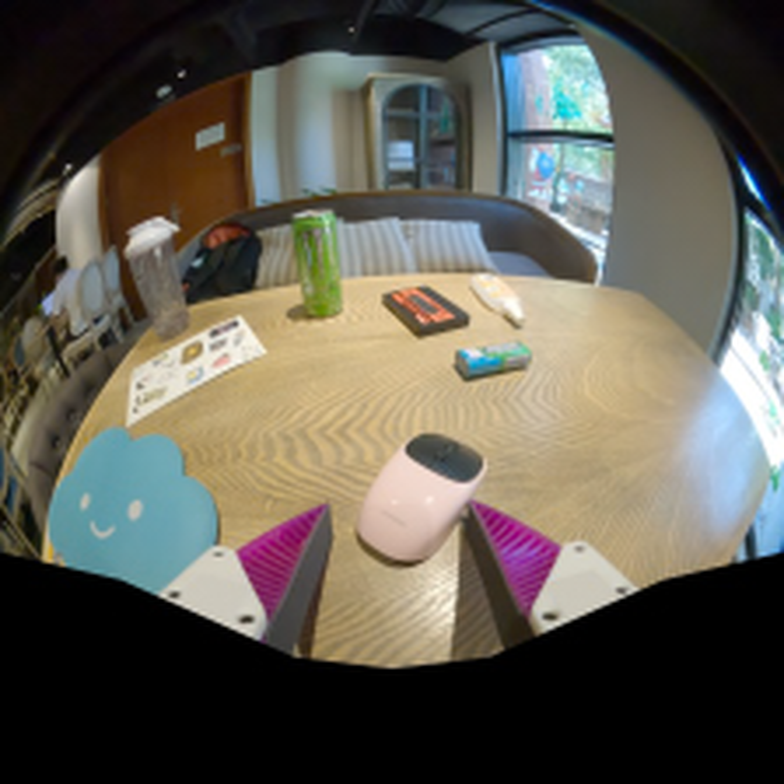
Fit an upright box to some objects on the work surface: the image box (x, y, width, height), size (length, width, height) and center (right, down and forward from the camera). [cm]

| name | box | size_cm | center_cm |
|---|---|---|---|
| pink computer mouse | [357, 434, 129, 126] | [7.6, 5.0, 4.9] | [1.8, 7.0, 18.1] |

